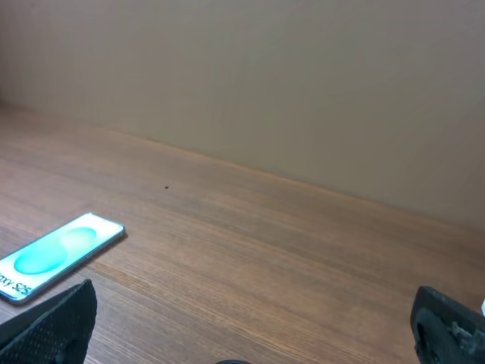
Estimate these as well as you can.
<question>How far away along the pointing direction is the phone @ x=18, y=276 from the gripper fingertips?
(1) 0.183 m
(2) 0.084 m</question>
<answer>1</answer>
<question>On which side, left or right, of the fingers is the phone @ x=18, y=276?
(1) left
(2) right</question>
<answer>1</answer>
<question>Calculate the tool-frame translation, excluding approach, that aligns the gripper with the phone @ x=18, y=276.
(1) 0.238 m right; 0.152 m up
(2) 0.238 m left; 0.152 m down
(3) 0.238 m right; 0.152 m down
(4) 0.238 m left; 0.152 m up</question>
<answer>2</answer>
